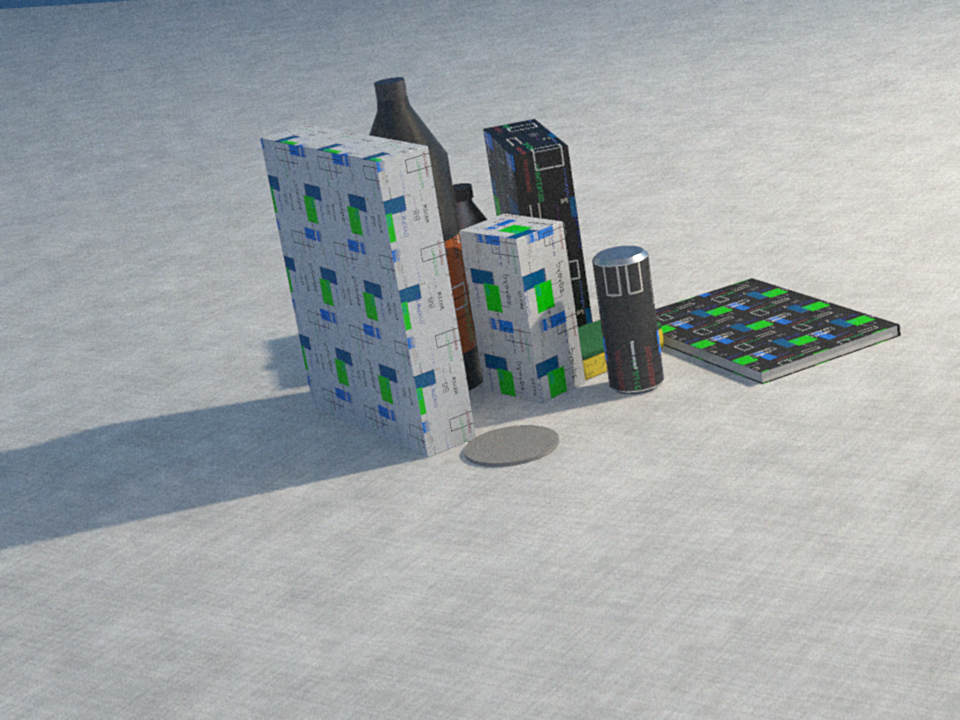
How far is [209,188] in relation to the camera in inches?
112.79

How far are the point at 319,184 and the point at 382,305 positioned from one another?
0.425 ft

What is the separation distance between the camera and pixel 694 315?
6.183 ft

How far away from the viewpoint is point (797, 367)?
172.3 cm

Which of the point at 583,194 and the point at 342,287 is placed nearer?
the point at 342,287

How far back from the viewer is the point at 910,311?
183.3cm

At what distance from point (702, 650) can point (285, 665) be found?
303 mm

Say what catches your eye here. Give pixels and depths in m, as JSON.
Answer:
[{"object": "box", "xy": [522, 306], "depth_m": 1.719}, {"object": "can", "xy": [628, 319], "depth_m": 1.703}]

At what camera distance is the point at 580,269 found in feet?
6.177

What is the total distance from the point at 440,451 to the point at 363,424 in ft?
0.376

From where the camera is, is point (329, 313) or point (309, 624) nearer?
point (309, 624)

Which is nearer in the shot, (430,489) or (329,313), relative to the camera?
(430,489)

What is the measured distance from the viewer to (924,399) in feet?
5.288

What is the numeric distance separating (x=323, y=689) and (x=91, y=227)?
62.50 inches

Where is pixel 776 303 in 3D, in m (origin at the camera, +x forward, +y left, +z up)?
(1.880, -0.305, 0.058)

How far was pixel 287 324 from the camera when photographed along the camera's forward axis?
83.35 inches

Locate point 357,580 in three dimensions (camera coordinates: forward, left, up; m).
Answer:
(1.441, 0.097, -0.174)

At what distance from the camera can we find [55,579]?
1.533 meters
